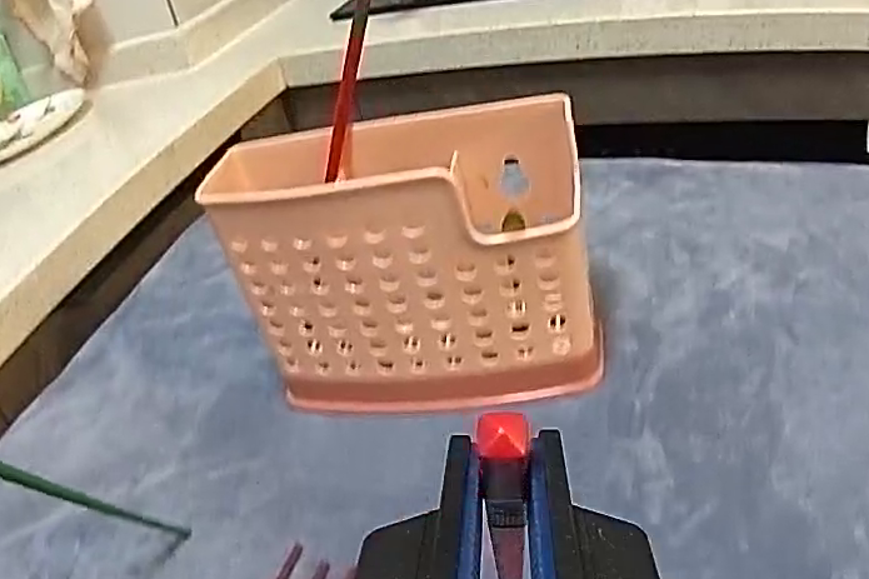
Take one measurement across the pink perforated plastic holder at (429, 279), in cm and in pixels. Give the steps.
True span ~ 15.9 cm
Edge pixels: (380, 121), (422, 410)
Span in pixels = sqrt((422 - 380)**2 + (410 - 121)**2) = 292 px
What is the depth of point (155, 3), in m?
0.863
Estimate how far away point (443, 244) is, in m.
0.362
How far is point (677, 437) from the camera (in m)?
0.377
